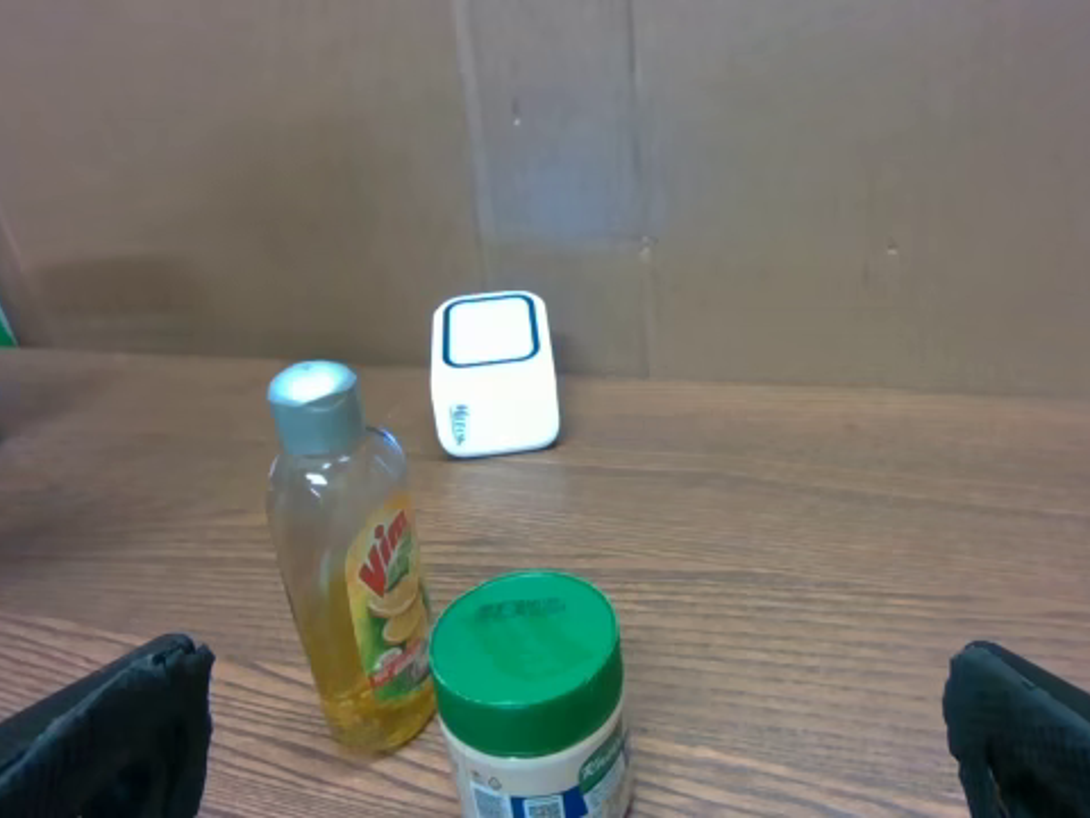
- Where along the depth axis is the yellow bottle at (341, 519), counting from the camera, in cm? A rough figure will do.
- 27 centimetres.
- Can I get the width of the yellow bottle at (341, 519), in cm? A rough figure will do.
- 5 centimetres.
